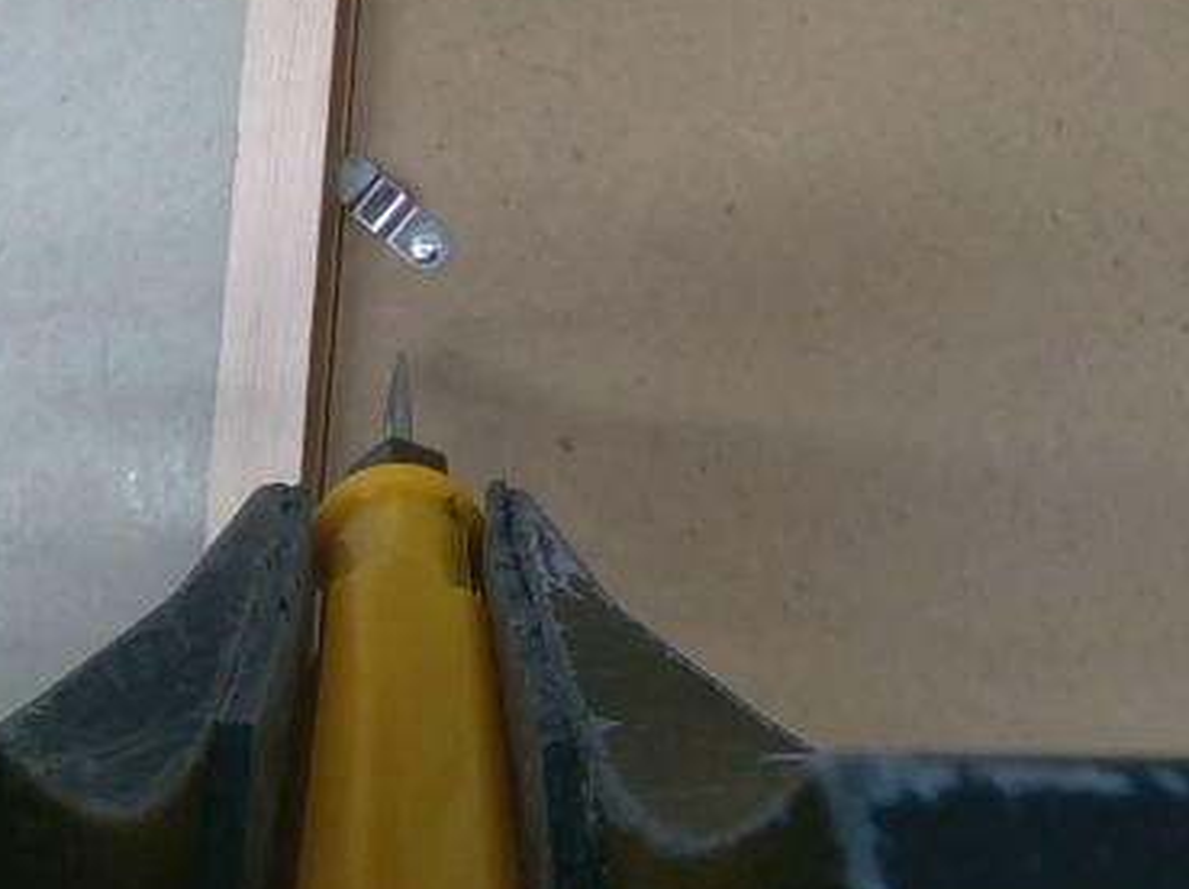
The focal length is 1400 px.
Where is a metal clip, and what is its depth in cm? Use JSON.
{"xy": [394, 210], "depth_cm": 21.8}
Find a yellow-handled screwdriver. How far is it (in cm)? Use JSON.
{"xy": [397, 713], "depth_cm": 10.4}
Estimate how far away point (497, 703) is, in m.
0.11
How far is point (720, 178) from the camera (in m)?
0.21
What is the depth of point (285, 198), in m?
0.22
